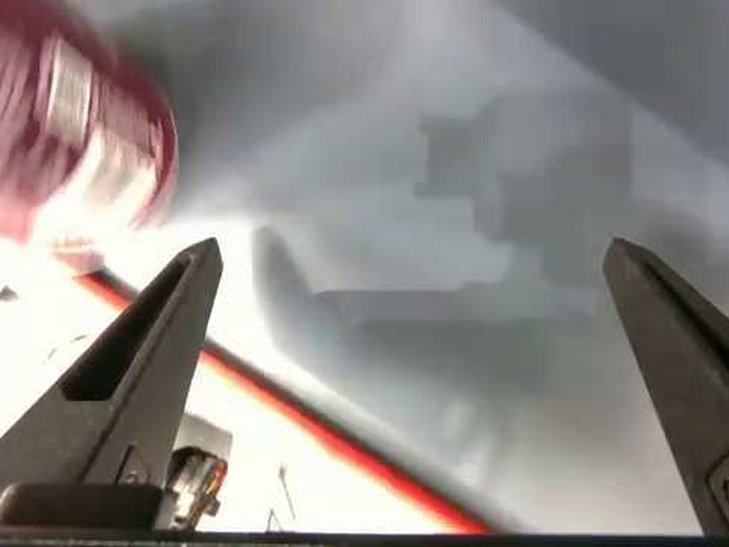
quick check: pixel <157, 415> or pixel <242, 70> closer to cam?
Pixel <157, 415>
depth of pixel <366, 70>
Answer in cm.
17.0 cm
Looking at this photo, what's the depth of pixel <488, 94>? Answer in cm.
17.1 cm
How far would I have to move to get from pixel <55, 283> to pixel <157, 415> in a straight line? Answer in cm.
10.4 cm
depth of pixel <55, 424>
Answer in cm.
7.2 cm
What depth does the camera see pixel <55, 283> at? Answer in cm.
16.8 cm
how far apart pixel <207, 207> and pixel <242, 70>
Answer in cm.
4.8 cm
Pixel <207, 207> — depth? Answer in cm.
16.5 cm
